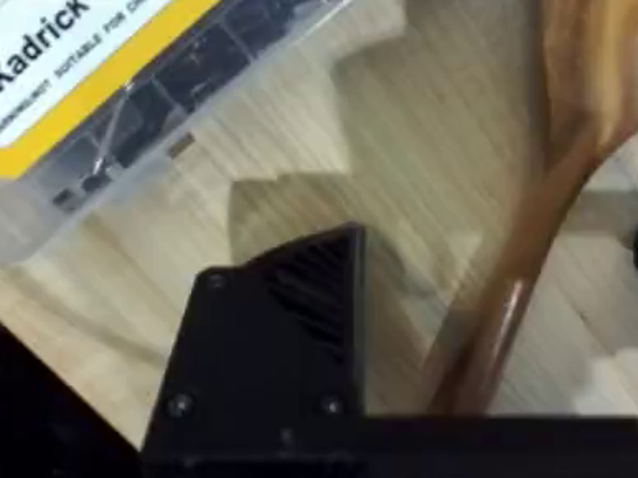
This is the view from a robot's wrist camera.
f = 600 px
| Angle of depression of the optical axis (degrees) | 67° |
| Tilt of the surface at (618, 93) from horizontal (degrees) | 5° |
